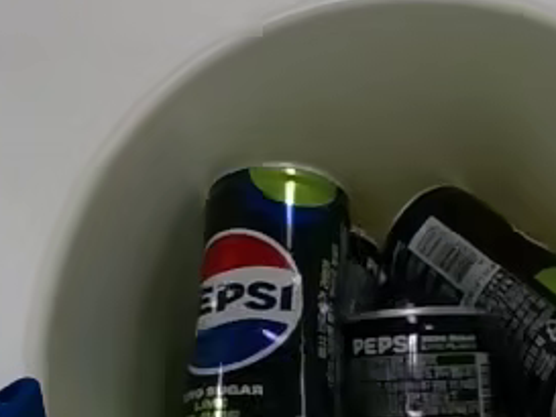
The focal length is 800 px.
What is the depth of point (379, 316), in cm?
26.7
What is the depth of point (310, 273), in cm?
25.6
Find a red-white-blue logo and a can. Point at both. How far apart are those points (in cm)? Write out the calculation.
Red-white-blue logo: pixel (249, 295), depth: about 25.0 cm
Can: pixel (263, 385), depth: about 23.7 cm
Gap across the image: about 2.5 cm
Depth gap = 25.0 - 23.7 = 1.3 cm
Total distance = sqrt(gap across the image^2 + depth gap^2) = sqrt(2.5^2 + 1.3^2) = 2.8 cm
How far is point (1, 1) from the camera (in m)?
0.556
